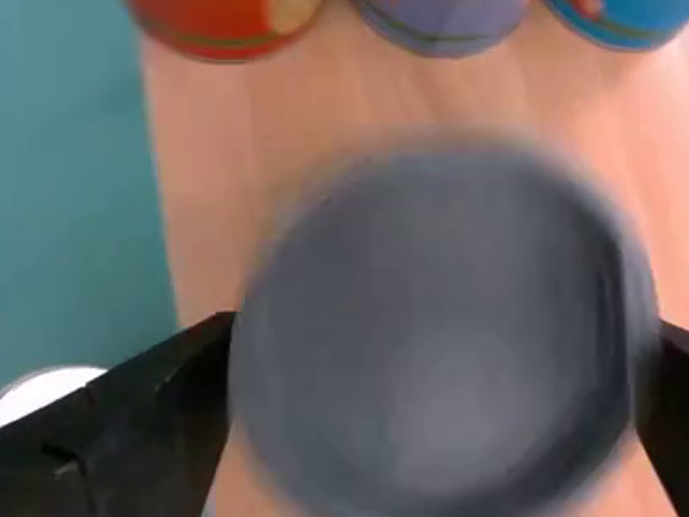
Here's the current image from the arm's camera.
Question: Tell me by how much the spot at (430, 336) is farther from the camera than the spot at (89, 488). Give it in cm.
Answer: Roughly 3.4 centimetres.

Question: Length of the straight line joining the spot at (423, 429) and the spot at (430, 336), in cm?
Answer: Straight line: 1.5 centimetres.

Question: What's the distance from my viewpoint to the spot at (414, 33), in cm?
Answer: The camera is 18.2 centimetres from the spot at (414, 33).

